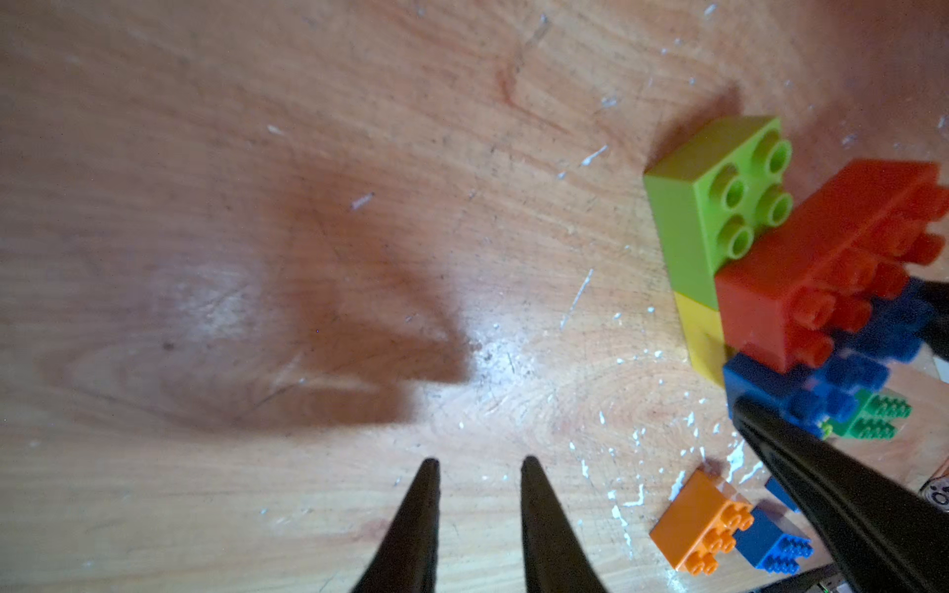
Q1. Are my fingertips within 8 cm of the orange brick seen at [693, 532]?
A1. No

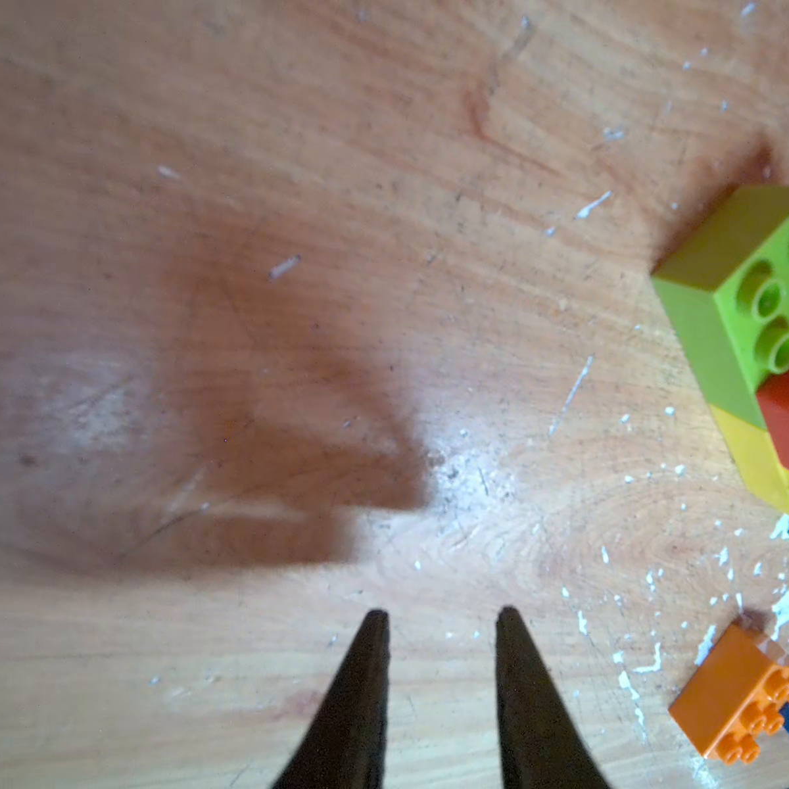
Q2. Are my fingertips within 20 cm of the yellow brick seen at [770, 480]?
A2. Yes

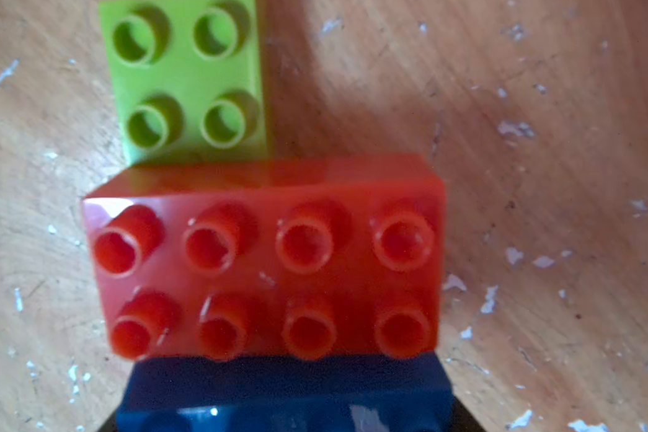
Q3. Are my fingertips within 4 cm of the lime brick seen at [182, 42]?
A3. No

